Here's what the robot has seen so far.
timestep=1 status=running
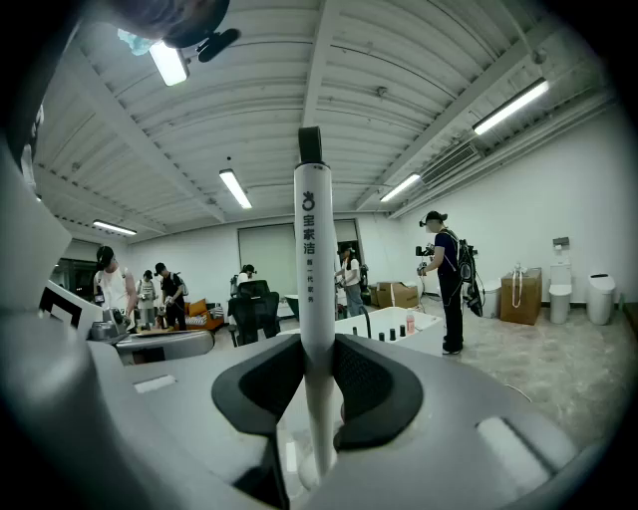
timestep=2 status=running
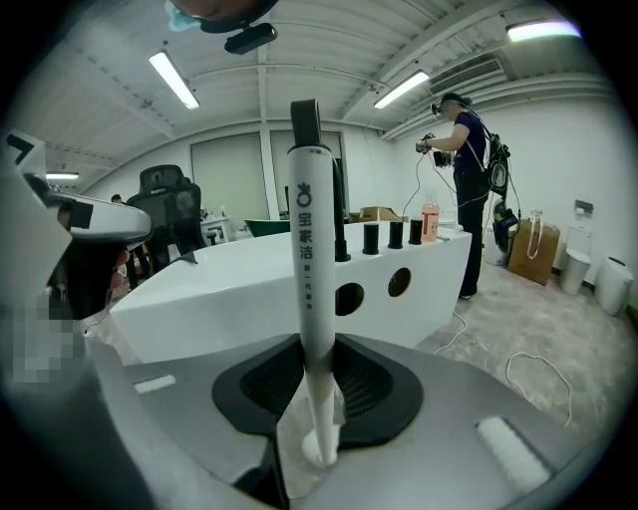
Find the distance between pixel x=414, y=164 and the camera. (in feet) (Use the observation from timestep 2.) Pixel x=414, y=164 has a depth from the camera of 9.2 feet.
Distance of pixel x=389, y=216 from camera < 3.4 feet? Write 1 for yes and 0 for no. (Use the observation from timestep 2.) 0
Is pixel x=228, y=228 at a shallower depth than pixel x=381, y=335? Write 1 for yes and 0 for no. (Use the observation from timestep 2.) 0
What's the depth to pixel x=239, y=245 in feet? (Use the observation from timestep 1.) The estimated depth of pixel x=239, y=245 from the camera is 12.1 feet.
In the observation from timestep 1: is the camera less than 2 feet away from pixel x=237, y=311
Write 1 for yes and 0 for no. 0
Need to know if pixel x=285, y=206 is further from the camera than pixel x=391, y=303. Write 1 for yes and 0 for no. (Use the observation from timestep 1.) 1
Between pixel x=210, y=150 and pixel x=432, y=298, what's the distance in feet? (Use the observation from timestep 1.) Going straight from pixel x=210, y=150 to pixel x=432, y=298 covers 16.7 feet.
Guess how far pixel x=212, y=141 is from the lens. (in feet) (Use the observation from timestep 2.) Seen from the camera, pixel x=212, y=141 lies at a depth of 7.5 feet.
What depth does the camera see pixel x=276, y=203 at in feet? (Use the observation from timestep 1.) The distance between the lens and pixel x=276, y=203 is 11.0 feet.
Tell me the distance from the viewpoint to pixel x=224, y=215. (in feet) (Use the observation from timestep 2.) Pixel x=224, y=215 is at a depth of 8.2 feet.
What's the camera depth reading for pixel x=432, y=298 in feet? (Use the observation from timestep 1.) The depth of pixel x=432, y=298 is 10.3 feet.
